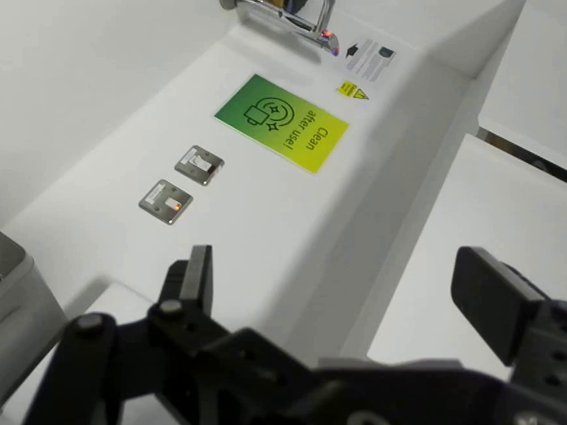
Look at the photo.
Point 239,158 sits 1.029 m from the camera.
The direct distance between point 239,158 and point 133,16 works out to 0.372 m.
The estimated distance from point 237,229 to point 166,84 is 0.439 m.
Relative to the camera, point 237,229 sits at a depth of 0.926 m.
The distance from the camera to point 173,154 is 0.993 m.
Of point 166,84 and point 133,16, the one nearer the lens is point 133,16.
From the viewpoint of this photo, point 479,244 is 0.644 m away.
